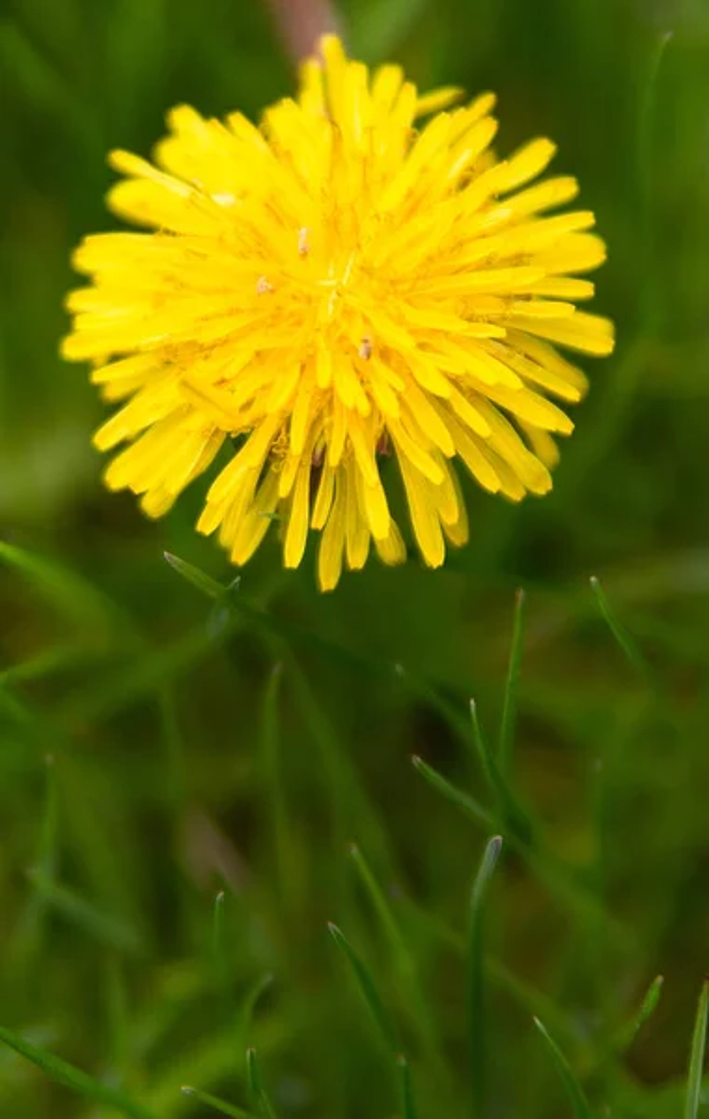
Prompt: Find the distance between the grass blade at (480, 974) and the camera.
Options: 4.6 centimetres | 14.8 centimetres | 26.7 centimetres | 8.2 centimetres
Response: 14.8 centimetres

